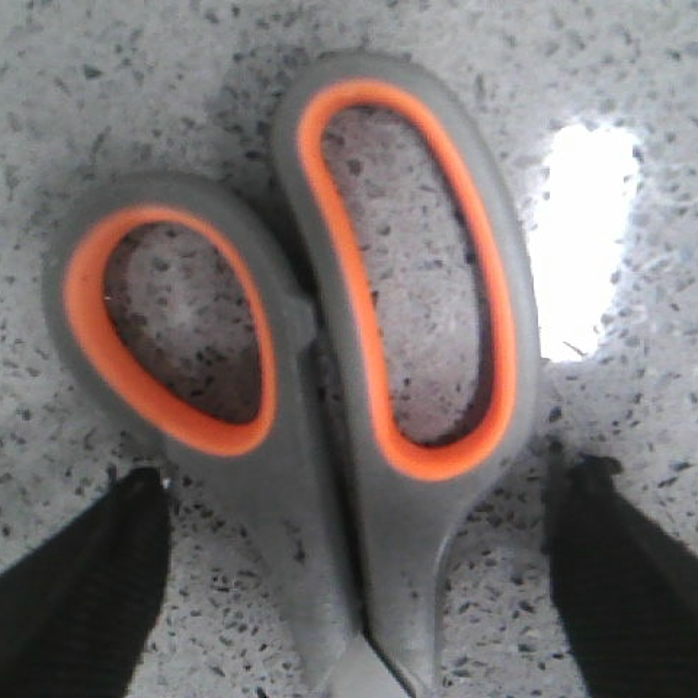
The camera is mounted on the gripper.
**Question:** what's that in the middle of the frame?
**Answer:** a pair of scissors

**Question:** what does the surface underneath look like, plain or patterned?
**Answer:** It's light grey with dark speckles all over, like terrazzo or stone.

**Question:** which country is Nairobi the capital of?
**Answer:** Kenya

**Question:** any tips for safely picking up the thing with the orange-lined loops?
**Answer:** Keep it closed and grip it by the handles, away from the blades.

